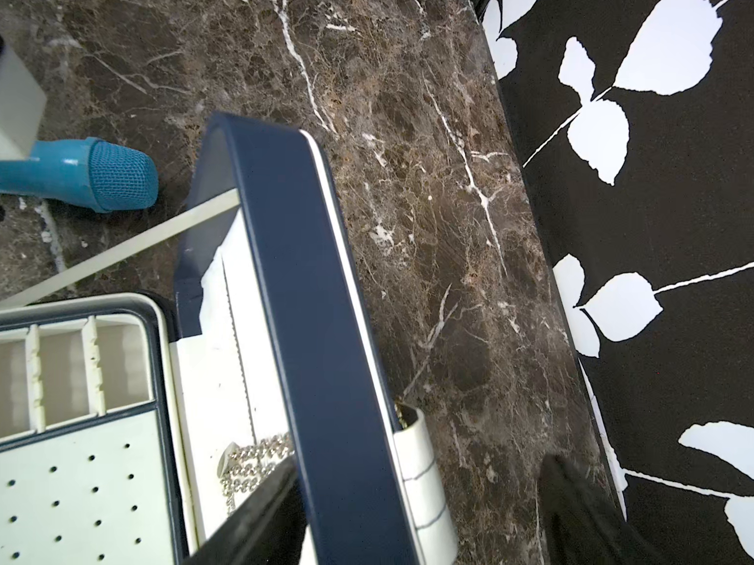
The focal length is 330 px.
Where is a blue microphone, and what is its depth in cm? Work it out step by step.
Position in the image: (92, 173)
Edge pixels: (53, 198), (64, 140)
Size in the image = sqrt((64 - 53)^2 + (198 - 140)^2) = 59 px
Real size: about 3.8 cm
Depth = focal length * real size / size in the image = 330 * 3.8 / 59 = 21.3 cm
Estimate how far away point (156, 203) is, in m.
0.275
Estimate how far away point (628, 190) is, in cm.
39.6
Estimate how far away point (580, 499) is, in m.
0.072
